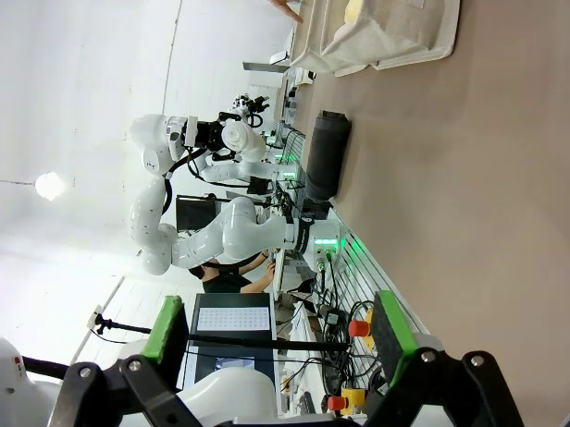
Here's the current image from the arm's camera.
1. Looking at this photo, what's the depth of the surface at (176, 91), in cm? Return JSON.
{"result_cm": 422.1}
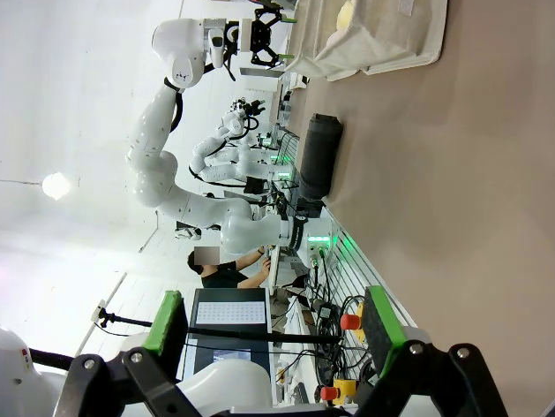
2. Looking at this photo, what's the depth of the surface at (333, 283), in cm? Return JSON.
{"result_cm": 105.6}
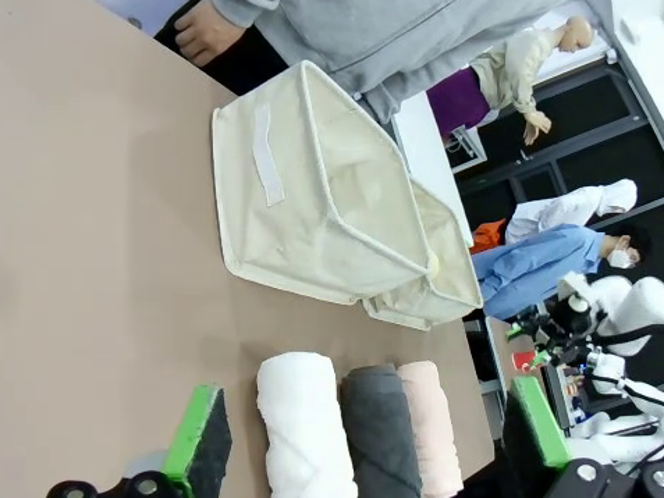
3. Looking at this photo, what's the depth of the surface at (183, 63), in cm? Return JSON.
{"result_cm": 56.9}
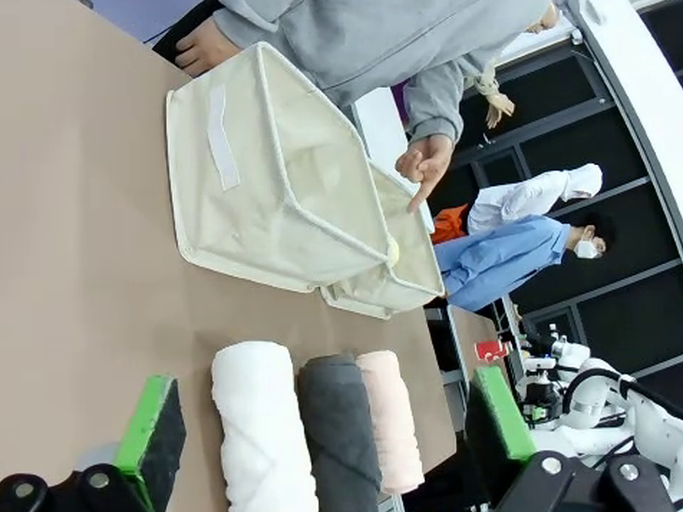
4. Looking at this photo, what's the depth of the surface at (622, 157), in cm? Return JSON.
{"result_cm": 388.3}
